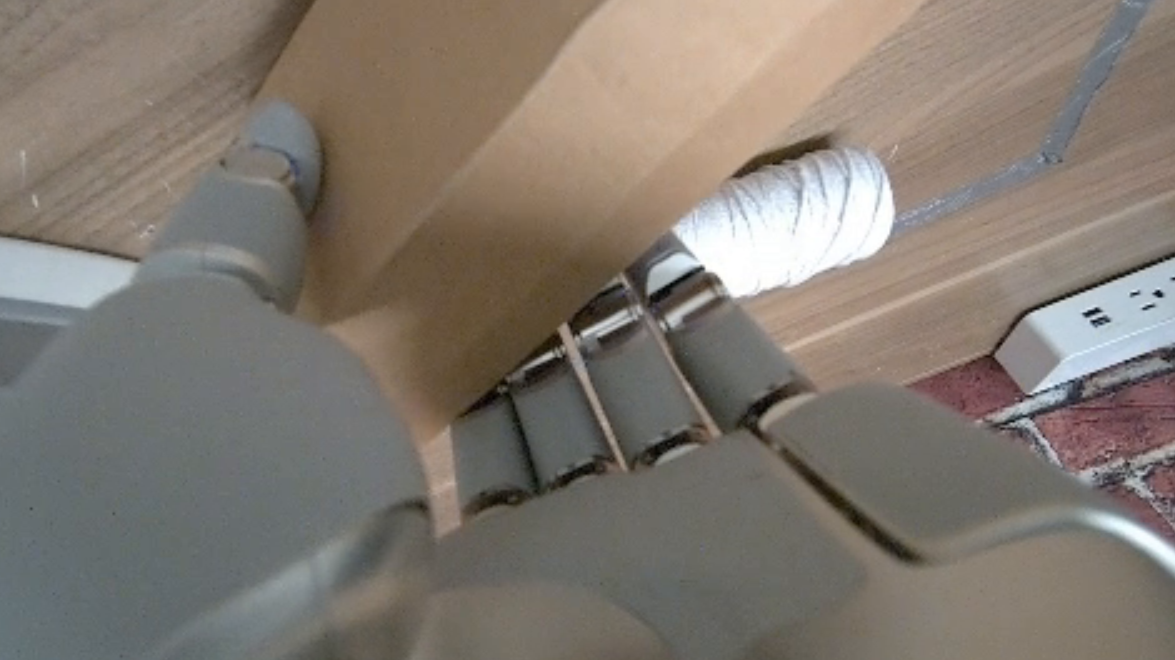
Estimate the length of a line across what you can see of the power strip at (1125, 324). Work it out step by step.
Actual size ≈ 6.8 cm
Edges: (1108, 280), (1138, 357)
Apparent size = √((1138 − 1108)² + (357 − 280)²) = 83 px
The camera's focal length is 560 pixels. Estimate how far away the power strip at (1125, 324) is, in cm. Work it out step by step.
Distance from the camera = focal length × actual size ÷ apparent size = 560 × 6.8 ÷ 83 = 45.9 cm
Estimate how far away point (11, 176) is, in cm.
19.1
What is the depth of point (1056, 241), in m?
0.40
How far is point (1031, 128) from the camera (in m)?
0.30
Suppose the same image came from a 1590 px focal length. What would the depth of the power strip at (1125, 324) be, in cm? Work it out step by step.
Distance from the camera = focal length × actual size ÷ apparent size = 1590 × 6.8 ÷ 83 = 130.3 cm
